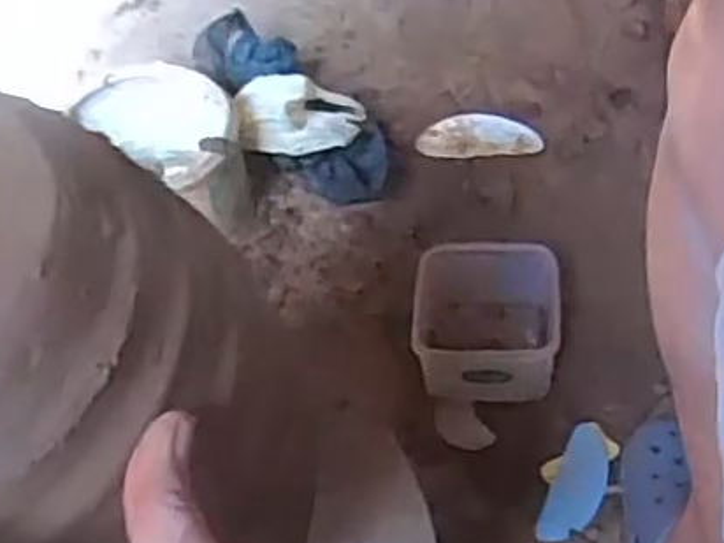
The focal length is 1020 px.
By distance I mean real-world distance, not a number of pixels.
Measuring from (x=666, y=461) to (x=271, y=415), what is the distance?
0.48 meters

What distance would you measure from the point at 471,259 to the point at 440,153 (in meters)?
0.22

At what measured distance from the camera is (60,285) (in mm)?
322

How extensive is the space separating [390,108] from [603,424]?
0.46 m

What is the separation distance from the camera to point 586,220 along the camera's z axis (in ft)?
3.45

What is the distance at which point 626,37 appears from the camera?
3.921 ft

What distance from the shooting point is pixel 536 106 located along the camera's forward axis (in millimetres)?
1183

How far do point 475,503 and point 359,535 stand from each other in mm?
322

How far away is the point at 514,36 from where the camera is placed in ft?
4.15

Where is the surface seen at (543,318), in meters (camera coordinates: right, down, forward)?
(0.180, 0.046, 0.979)

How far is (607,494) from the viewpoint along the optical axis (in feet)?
2.87

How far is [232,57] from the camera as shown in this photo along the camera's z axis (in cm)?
113.4

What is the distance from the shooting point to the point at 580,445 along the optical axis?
2.938 ft

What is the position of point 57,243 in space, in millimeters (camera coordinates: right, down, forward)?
(-91, -8, 328)

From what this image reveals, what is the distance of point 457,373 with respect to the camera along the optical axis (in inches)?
35.52

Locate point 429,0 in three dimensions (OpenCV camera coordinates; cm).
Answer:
(9.3, -34.4, 132.1)
